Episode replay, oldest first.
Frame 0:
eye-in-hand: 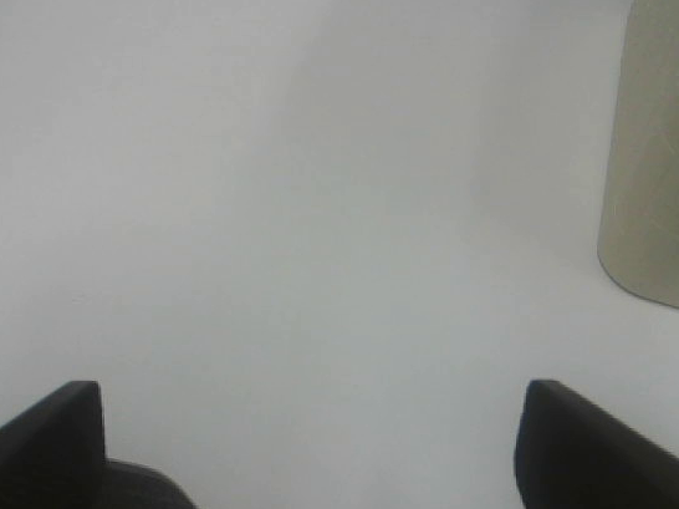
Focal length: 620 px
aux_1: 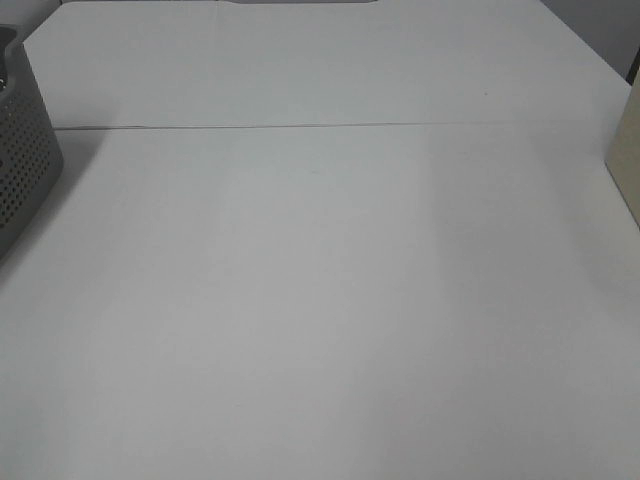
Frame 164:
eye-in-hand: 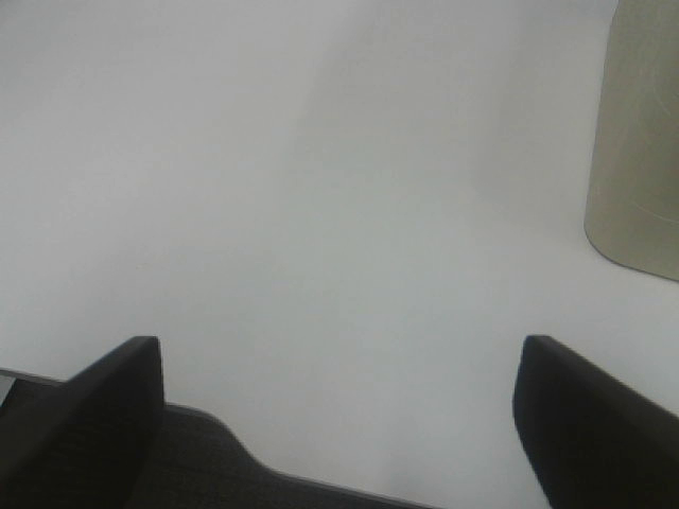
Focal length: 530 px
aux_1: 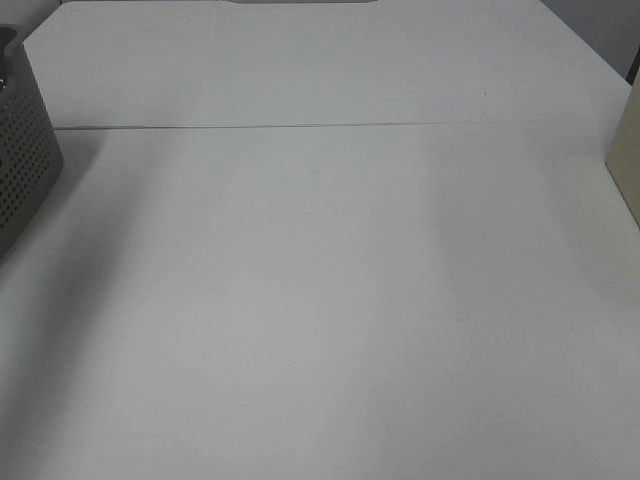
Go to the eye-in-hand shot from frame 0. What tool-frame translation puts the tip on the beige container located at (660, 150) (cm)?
right by 19.0, up by 1.0, forward by 22.7
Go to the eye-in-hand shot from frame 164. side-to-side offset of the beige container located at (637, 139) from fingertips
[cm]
right by 19.0
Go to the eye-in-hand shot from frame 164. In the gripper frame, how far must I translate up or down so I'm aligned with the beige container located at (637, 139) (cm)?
up by 1.0
